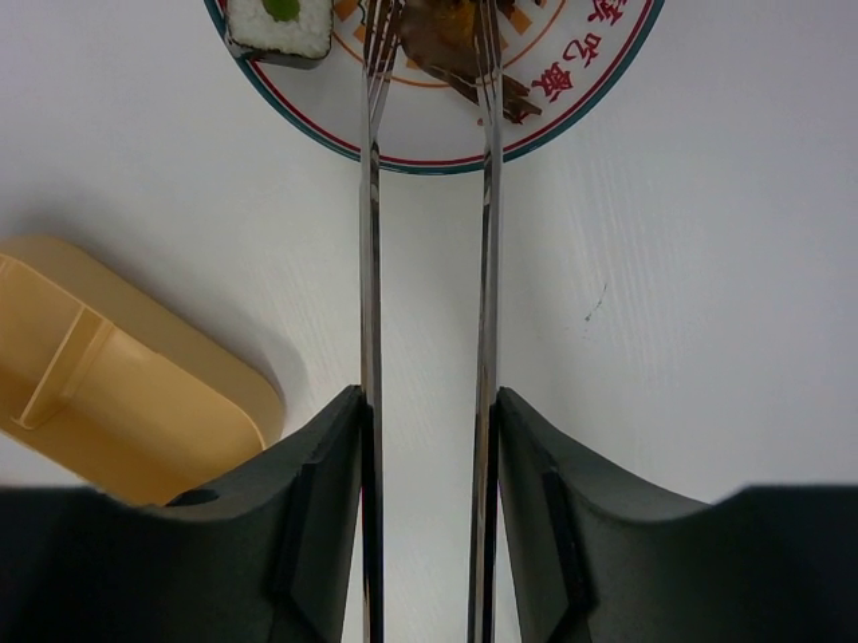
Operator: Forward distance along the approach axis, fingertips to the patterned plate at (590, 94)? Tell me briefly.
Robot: Roughly 14.3 cm ahead of the tips.
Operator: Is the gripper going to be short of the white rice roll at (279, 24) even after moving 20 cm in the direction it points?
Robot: No.
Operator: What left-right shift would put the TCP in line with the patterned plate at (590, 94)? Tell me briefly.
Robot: Close to 7.0 cm to the right.
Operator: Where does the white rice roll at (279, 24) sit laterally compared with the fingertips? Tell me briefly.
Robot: Roughly 6.0 cm to the left.
